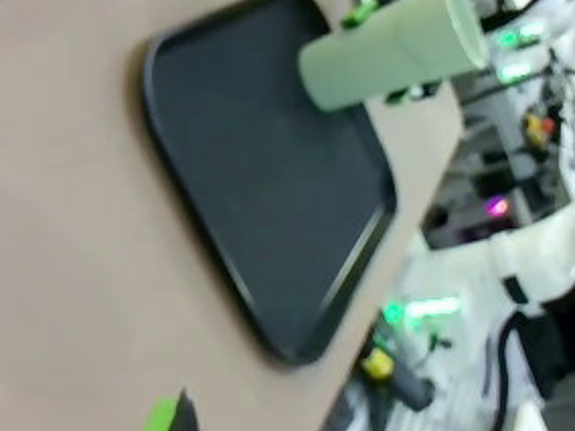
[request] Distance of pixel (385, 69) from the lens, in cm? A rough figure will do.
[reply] Its depth is about 66 cm.
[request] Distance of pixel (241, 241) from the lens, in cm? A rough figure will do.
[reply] Its depth is about 53 cm.
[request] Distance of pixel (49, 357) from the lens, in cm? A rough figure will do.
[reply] Its depth is about 36 cm.
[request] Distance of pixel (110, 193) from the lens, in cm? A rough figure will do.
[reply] Its depth is about 43 cm.
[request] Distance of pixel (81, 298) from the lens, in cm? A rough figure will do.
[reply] Its depth is about 39 cm.
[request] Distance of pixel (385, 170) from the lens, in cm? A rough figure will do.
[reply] Its depth is about 78 cm.
